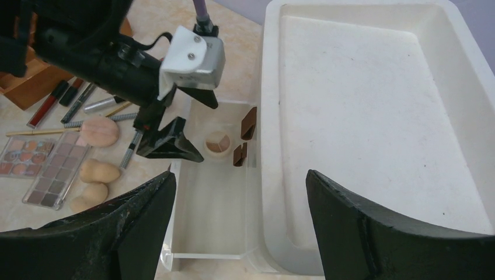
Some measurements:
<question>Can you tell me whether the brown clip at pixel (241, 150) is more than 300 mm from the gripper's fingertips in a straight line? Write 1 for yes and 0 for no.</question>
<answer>0</answer>
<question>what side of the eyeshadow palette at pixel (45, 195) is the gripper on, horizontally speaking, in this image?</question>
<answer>right</answer>
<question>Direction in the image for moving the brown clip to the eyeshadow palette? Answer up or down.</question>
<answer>down</answer>
